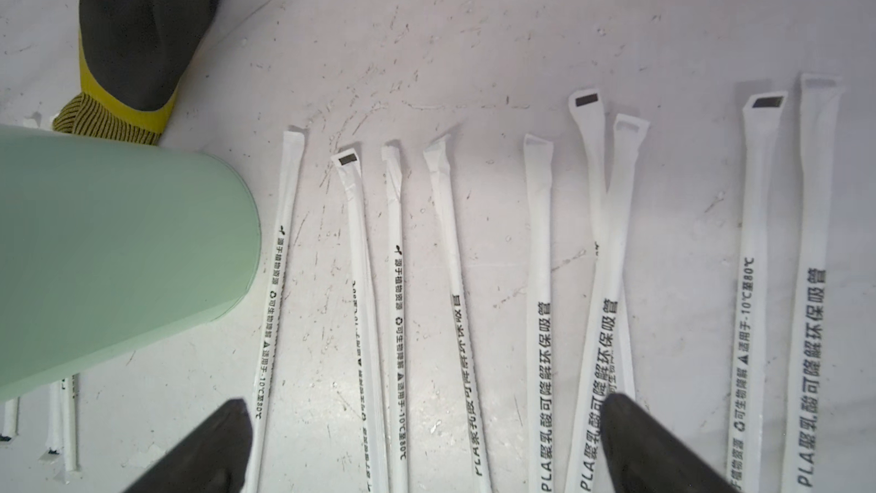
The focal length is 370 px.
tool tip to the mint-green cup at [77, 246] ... 13.4 centimetres.
